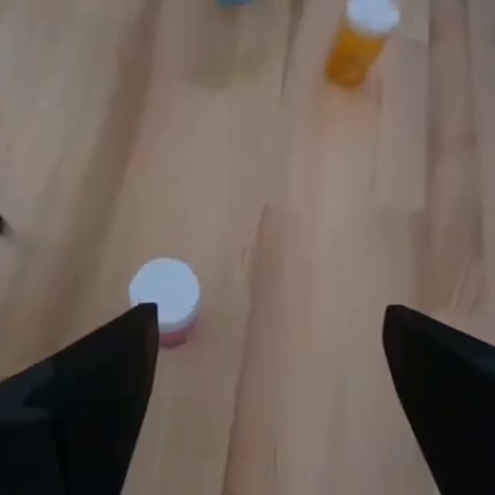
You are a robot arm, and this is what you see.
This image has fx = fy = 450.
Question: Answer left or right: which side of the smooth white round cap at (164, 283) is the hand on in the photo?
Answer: Right.

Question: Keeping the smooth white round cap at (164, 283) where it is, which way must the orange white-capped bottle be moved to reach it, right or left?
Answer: Left.

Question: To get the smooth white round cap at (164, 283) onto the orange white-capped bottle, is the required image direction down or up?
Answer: Up.

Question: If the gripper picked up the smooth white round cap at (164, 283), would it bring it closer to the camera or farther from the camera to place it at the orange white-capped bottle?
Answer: Farther.

